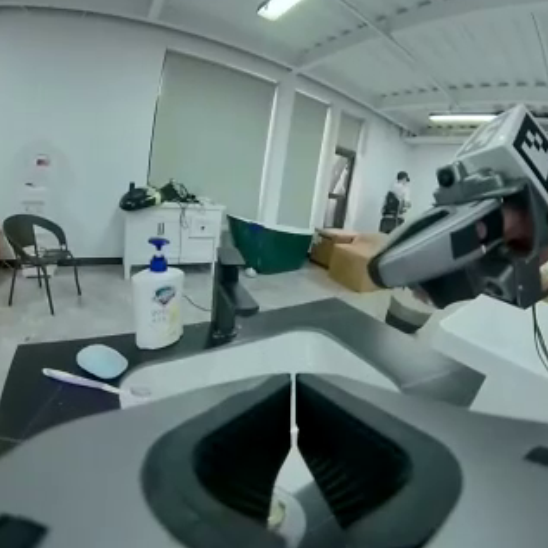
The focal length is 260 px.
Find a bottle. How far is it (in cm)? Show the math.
Position in the image: (158, 289)
Edge pixels: (133, 293), (182, 293)
Size in pixels = 182 - 133 = 49 px
Actual size: about 8.3 cm
Depth = focal length * actual size / size in pixels = 260 * 8.3 / 49 = 44.0 cm
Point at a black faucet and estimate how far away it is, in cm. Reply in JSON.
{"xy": [234, 301], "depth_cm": 42.1}
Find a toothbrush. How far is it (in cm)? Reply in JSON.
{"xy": [85, 381], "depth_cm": 30.3}
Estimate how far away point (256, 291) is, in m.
2.644
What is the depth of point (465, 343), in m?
0.989
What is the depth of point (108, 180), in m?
2.356
